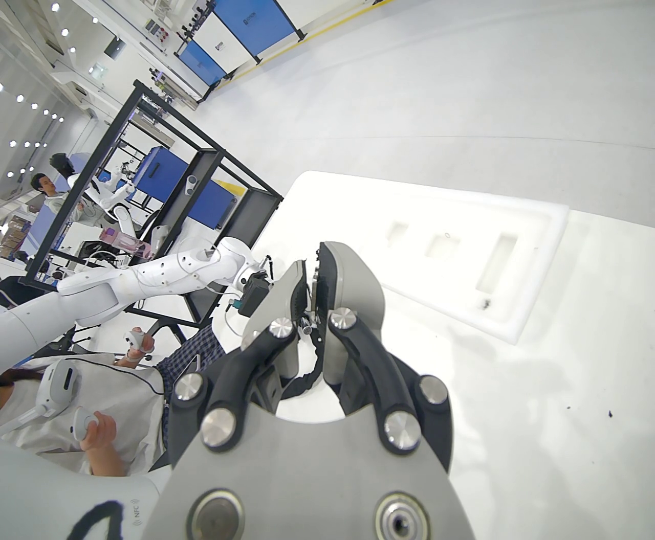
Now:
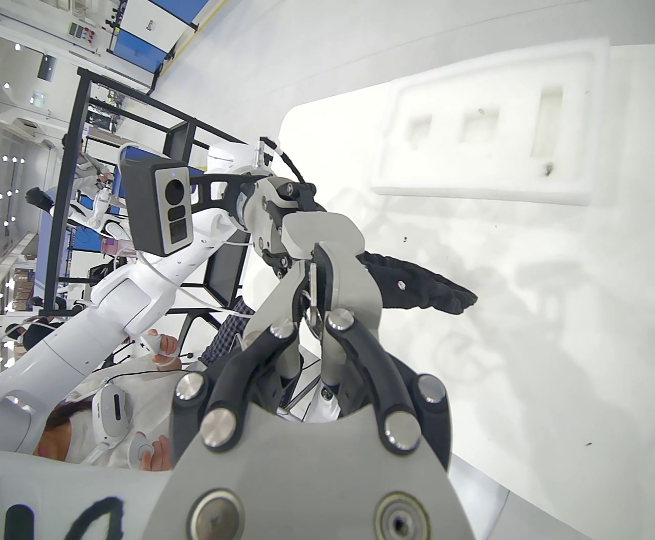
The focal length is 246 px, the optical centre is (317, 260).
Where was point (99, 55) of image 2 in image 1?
[165, 55]
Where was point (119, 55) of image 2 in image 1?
[183, 61]
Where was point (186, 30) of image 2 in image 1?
[249, 60]
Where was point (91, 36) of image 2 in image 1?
[164, 37]
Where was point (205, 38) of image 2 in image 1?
[264, 72]
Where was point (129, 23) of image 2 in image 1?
[201, 37]
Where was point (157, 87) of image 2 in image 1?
[209, 98]
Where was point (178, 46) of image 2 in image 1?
[238, 71]
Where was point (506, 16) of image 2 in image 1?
[519, 138]
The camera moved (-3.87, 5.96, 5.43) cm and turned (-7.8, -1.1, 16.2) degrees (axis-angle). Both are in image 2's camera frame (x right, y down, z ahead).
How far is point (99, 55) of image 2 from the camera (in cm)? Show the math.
Match in image 1: (165, 55)
Lens distortion: too large to triangulate
Estimated depth ≈ 410.3 cm
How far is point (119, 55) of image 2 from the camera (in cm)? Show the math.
Match in image 1: (183, 61)
Lens distortion: too large to triangulate
Estimated depth ≈ 407.8 cm
